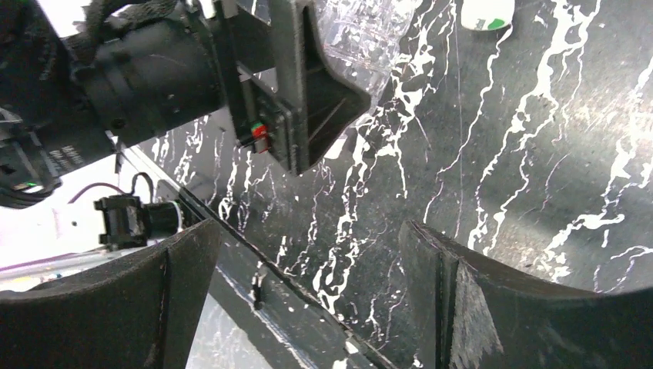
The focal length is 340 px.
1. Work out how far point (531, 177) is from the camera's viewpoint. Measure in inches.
Somewhere near 9.5 inches.
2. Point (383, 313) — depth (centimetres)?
About 31.5 centimetres.
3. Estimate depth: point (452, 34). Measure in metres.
It's 0.273 metres away.
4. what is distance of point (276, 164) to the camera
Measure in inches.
Maybe 15.7 inches.
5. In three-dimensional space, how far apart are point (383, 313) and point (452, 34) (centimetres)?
I get 25.4 centimetres.
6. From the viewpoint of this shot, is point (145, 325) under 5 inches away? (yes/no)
yes
